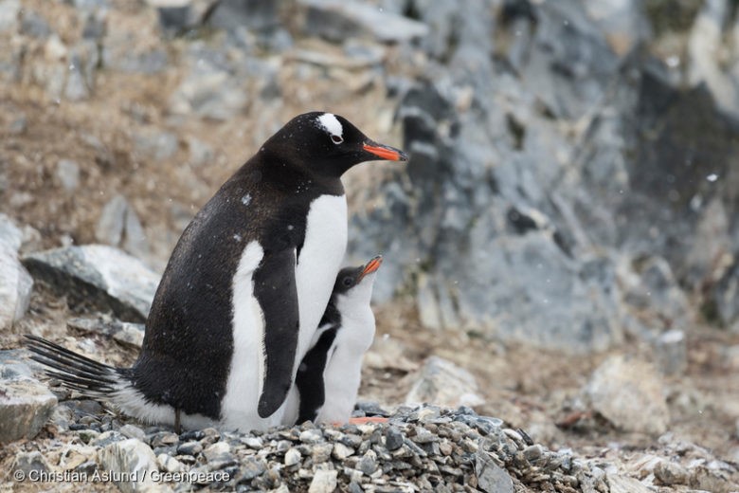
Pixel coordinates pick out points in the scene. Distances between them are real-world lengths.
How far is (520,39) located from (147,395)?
515 inches

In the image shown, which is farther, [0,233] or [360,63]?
[360,63]

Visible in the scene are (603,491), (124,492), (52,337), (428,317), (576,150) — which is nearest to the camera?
(124,492)

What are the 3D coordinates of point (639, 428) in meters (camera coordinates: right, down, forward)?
(2.03, 1.37, 13.19)

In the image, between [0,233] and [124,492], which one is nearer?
[124,492]

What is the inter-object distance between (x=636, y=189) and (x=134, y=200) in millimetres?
7153

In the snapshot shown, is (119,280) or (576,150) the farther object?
(576,150)

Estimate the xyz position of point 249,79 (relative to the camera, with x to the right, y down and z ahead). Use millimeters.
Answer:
(-1267, -1768, 18500)

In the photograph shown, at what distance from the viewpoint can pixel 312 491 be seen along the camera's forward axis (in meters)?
7.07

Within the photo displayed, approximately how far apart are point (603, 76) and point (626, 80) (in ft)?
1.01

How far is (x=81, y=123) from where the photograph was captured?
54.2ft

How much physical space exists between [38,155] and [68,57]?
1927 mm

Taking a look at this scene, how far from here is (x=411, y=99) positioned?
731 inches

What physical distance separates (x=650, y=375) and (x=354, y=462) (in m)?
7.53

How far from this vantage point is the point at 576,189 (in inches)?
800

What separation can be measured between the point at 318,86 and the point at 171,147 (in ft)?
7.41

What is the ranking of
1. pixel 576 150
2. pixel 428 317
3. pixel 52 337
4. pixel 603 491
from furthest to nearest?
pixel 576 150 → pixel 428 317 → pixel 52 337 → pixel 603 491

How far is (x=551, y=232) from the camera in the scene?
18266mm

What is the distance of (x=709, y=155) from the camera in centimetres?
2128

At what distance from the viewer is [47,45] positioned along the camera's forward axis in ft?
55.2

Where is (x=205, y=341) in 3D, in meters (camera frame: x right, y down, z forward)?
(-0.76, 0.44, 8.09)

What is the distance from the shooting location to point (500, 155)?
18.9 m

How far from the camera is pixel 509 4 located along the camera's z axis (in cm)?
2047
